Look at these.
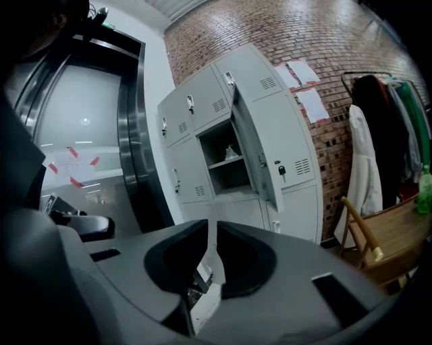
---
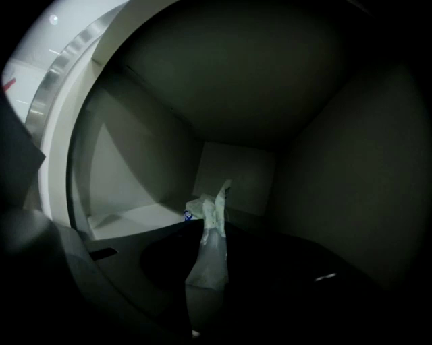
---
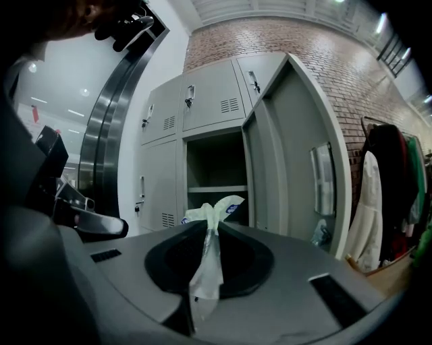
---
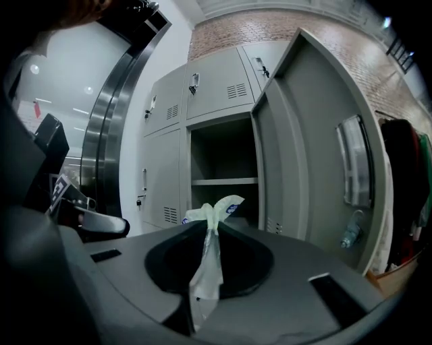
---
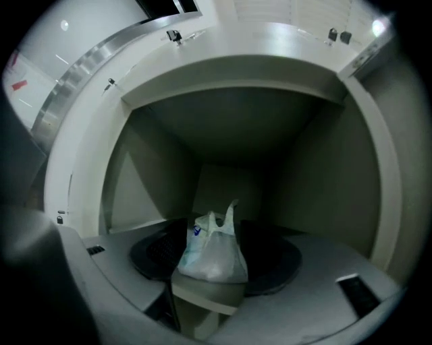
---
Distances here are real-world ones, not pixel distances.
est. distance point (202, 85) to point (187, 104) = 38 mm.
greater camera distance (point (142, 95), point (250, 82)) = Point (142, 95).
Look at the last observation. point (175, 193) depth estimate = 301 mm.
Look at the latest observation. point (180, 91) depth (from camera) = 87 mm.
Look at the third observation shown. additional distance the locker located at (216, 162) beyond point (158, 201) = 291 mm.
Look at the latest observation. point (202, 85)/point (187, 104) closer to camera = Point (202, 85).
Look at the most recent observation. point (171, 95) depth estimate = 92 mm.
